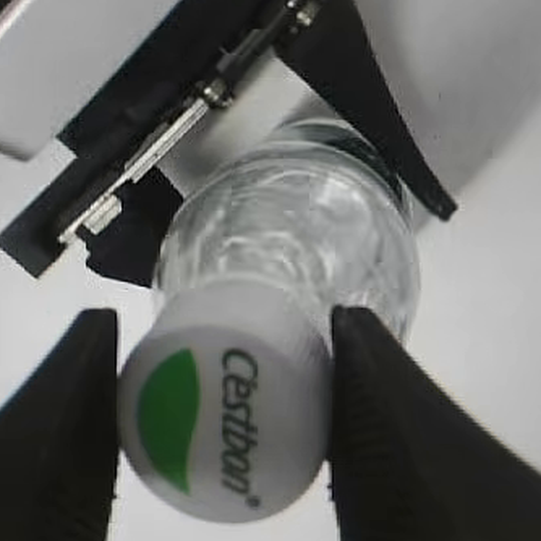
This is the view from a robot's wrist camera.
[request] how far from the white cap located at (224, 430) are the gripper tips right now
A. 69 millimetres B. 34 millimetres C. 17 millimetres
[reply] C. 17 millimetres
